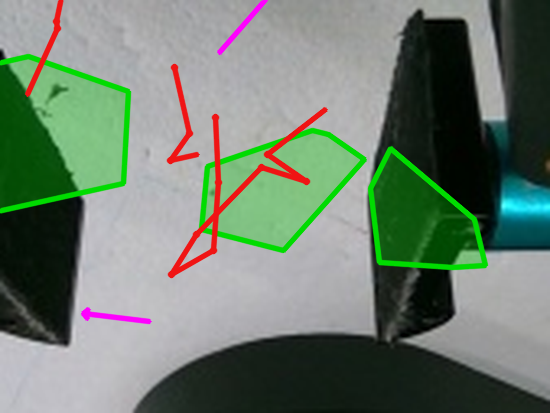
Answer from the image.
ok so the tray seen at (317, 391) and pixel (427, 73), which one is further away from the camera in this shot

the tray seen at (317, 391)

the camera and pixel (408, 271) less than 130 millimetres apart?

yes

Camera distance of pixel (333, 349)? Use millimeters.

approx. 230 millimetres

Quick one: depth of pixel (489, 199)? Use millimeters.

approx. 76 millimetres

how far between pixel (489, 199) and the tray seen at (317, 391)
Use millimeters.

approx. 153 millimetres

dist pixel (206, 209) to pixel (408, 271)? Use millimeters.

approx. 118 millimetres

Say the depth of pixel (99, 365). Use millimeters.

approx. 247 millimetres

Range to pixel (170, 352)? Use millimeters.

approx. 243 millimetres

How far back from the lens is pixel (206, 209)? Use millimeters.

approx. 199 millimetres

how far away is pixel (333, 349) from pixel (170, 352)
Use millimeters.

approx. 57 millimetres

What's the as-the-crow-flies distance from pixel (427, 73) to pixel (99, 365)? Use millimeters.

approx. 198 millimetres

